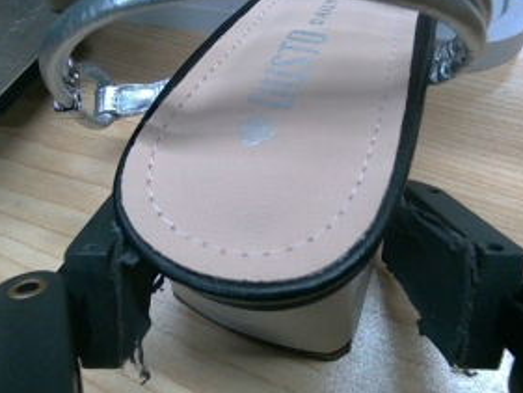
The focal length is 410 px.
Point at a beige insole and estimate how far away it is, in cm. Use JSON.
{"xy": [257, 170], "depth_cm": 6.9}
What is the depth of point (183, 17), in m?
0.18
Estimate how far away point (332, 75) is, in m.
0.08
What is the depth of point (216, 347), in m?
0.11
